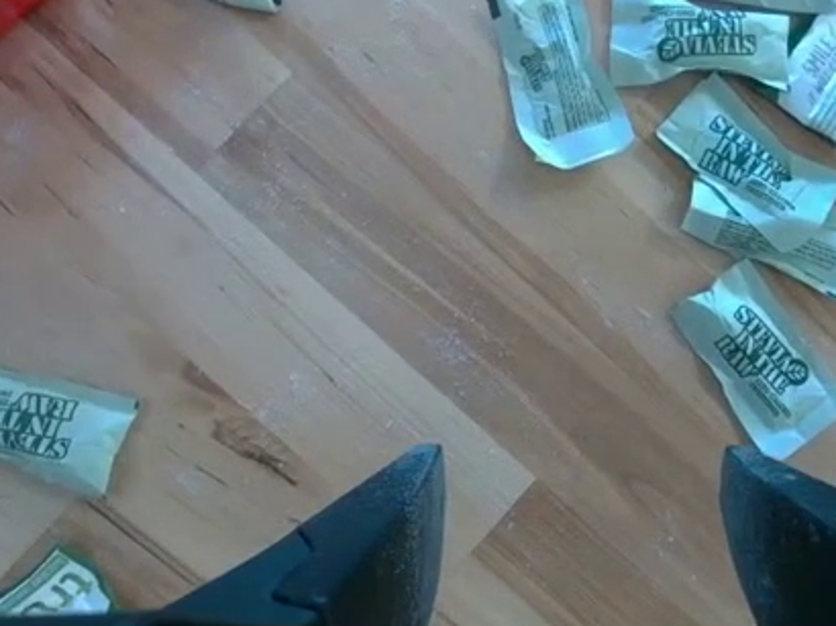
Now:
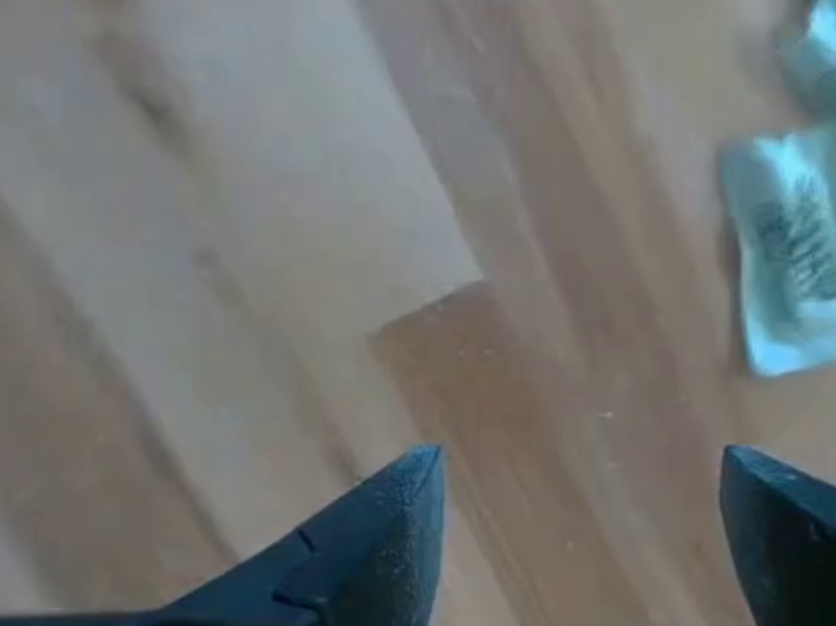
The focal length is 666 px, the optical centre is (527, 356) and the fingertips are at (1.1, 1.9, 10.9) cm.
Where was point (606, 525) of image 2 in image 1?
[706, 625]
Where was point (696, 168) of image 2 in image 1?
[656, 331]
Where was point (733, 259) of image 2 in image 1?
[715, 386]
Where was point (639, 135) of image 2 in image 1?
[605, 325]
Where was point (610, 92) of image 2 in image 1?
[572, 307]
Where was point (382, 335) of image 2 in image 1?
[481, 549]
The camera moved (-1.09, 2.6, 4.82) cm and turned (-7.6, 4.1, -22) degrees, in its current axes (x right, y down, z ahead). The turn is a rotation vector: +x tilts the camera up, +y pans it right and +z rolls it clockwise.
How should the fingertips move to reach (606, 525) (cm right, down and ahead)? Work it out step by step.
Match in image 1: (706, 625)
Lens distortion: small
With the camera's turn undone = (706, 625) rotated by (7.6, -4.1, 22) degrees = (559, 562)
Shift in x = 559 − 606 = -47 px
Pixels from centre = 559 − 527 = 32 px
Depth = (focal length × move right − pixels from centre × move ahead) ÷ shift = (666 × (-1.09) − 32 × 4.82) ÷ (-47) = (-725.94 − 154.24) ÷ (-47) = -880.18 ÷ (-47) = 18.7 cm
Right of the camera = (x − centre x) × depth ÷ focal length = (606 − 527) × 18.7 ÷ 666 = 2.2 cm
Down from the camera = (y − centre y) × depth ÷ focal length = (525 − 356) × 18.7 ÷ 666 = 4.7 cm
From the fingertips = (right, down, depth) − fingertips = (2.2, 4.7, 18.7) − (1.1, 1.9, 10.9) = (1.1, 2.8, 7.8) cm
Would closing now pinch that exact spot? no
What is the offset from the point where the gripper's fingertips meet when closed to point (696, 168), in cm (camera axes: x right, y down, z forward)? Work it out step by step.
Match in image 1: (656, 331)
Lens distortion: small
With the camera's turn undone = (656, 331) rotated by (7.6, -4.1, 22) degrees = (626, 286)
Shift in y = 286 − 168 = 118 px
Pixels from centre = 286 − 356 = -70 px
Depth = (focal length × move down − pixels from centre × move ahead) ÷ shift = (666 × 2.6 − (-70) × 4.82) ÷ 118 = (1731.6 − (-337.4)) ÷ 118 = 2069 ÷ 118 = 17.5 cm
Right of the camera = (x − centre x) × depth ÷ focal length = (696 − 527) × 17.5 ÷ 666 = 4.4 cm
Down from the camera = (y − centre y) × depth ÷ focal length = (168 − 356) × 17.5 ÷ 666 = -4.9 cm
From the fingertips = (right, down, depth) − fingertips = (4.4, -4.9, 17.5) − (1.1, 1.9, 10.9) = (3.3, -6.8, 6.6) cm
Would closing now pinch that exact spot? no
